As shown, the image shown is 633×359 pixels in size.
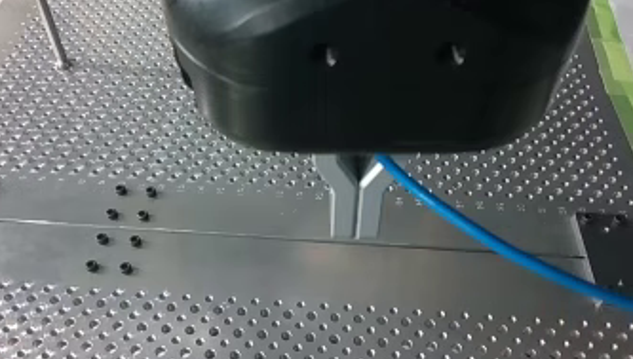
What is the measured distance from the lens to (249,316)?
48.6cm

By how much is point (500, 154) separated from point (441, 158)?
2.53 inches

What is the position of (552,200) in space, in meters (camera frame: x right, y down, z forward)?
(0.236, 0.021, 0.582)

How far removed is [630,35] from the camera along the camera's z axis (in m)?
0.782

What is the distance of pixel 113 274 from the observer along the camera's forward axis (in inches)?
20.07

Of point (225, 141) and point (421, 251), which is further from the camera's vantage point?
point (225, 141)

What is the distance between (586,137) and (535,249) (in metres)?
0.179

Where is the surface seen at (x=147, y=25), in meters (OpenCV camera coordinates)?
(-0.223, -0.203, 0.768)

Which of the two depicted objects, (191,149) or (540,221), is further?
(191,149)

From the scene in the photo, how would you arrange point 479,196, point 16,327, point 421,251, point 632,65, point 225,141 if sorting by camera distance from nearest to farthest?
point 16,327, point 421,251, point 479,196, point 225,141, point 632,65

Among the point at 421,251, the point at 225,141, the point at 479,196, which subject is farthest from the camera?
the point at 225,141

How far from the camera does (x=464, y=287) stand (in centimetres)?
51.1

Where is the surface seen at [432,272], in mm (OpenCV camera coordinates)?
(105, 84, 520)

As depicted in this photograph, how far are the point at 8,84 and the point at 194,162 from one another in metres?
0.262

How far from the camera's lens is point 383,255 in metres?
0.531

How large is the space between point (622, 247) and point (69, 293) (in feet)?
1.646

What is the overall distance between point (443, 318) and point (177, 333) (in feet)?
0.734

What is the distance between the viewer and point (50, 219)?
1.801 ft

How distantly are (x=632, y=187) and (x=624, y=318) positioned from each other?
0.162 meters

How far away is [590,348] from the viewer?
477 millimetres

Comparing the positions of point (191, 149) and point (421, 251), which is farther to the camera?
point (191, 149)

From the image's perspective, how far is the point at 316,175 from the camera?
0.596m

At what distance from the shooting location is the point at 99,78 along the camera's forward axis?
0.691 metres
